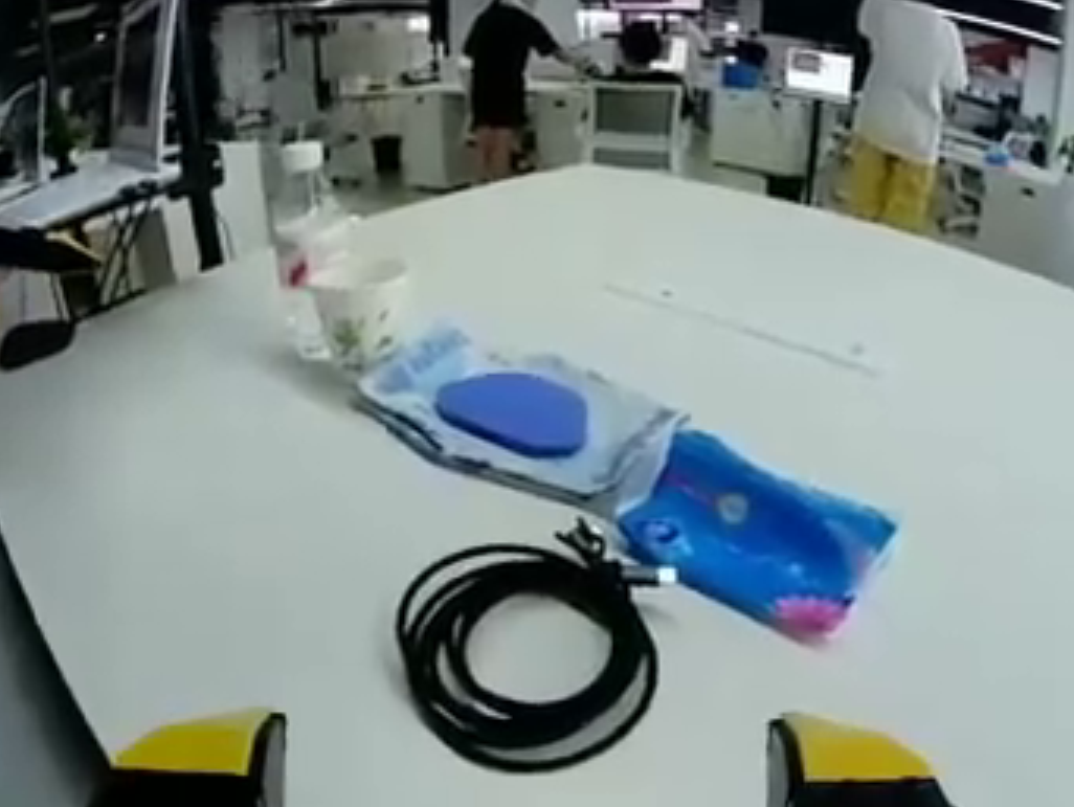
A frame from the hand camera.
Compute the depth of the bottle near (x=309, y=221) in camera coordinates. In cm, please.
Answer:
Maybe 47.2 centimeters.
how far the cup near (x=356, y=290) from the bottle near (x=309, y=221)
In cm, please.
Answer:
The distance is about 8.2 centimeters.
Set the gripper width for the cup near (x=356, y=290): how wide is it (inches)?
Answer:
I'd estimate 2.6 inches.
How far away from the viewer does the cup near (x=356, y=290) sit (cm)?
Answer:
Around 44.8 centimeters.
